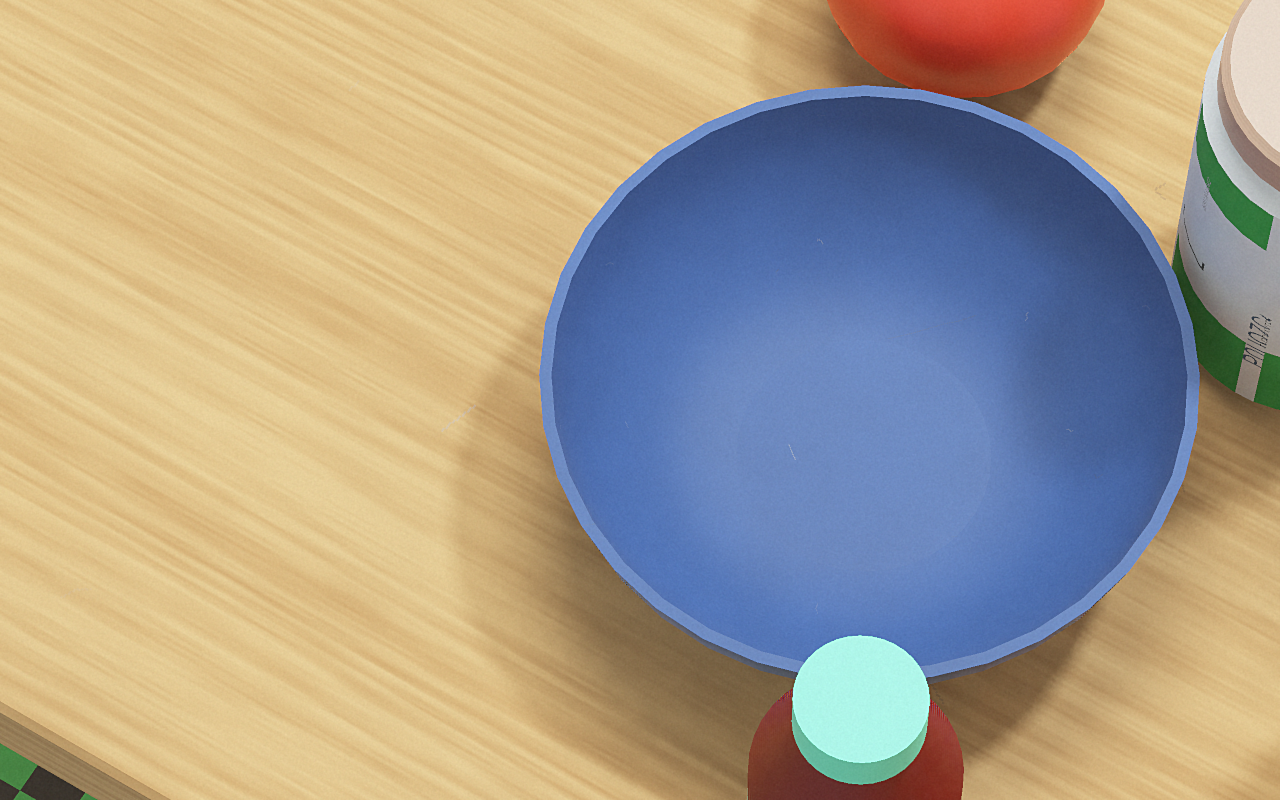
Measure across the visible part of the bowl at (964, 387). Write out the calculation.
Real size ~ 16.1 cm
Endpoints: (540, 369), (1198, 398)
Size in pixels = sqrt((1198 - 540)**2 + (398 - 369)**2) = 659 px
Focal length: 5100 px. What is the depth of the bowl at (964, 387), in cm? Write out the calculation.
Depth = focal length * real size / size in pixels = 5100 * 16.1 / 659 = 124.6 cm
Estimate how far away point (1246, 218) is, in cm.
121.7
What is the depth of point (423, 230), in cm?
132.3
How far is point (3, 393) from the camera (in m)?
1.305
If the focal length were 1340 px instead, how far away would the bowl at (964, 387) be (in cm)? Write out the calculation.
Depth = focal length * real size / size in pixels = 1340 * 16.1 / 659 = 32.7 cm
